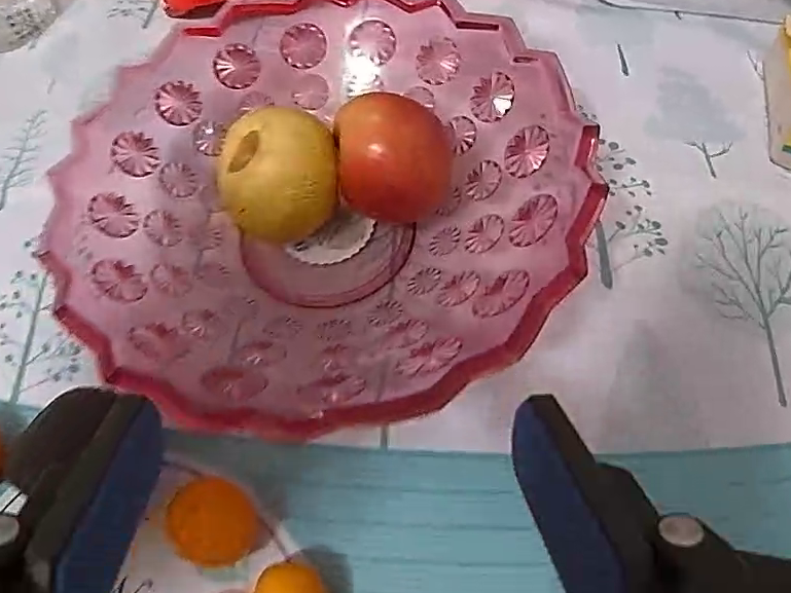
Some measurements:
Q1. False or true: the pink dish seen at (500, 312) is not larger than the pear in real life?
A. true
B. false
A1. B

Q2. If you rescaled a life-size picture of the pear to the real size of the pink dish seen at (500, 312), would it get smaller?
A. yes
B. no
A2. B

